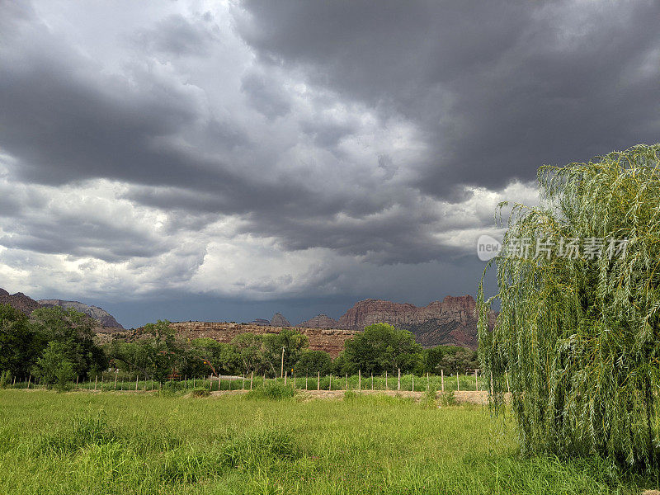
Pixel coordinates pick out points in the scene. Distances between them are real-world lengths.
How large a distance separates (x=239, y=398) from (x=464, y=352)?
52.7 meters

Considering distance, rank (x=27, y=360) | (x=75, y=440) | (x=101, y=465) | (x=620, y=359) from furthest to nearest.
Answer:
(x=27, y=360) → (x=75, y=440) → (x=101, y=465) → (x=620, y=359)

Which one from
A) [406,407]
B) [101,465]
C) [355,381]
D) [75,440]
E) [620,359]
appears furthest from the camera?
[355,381]

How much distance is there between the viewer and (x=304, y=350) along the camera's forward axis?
72.2 m

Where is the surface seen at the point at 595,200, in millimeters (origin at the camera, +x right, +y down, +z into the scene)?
(5424, -970, 8516)

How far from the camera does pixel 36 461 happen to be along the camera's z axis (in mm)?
9617

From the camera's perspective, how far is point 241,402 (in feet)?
83.8

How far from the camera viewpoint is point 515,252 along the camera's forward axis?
31.4 feet

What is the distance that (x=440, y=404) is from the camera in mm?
23969

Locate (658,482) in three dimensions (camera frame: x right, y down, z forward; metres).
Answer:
(6.28, 4.48, 7.96)

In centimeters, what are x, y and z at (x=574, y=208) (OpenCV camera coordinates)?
(553, -89, 942)

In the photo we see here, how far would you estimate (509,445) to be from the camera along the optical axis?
36.4ft

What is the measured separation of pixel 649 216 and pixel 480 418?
1177 centimetres

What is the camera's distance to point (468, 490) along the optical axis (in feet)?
24.8

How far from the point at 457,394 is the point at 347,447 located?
18188 mm

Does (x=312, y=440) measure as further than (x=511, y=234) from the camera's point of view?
Yes

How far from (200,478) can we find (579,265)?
9.16m

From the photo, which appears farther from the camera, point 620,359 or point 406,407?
point 406,407

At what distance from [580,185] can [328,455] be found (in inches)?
343

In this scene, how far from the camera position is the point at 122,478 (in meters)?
8.38

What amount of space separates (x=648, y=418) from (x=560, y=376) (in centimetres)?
152

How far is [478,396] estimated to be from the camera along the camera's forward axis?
26266mm

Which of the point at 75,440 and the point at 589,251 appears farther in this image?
the point at 75,440
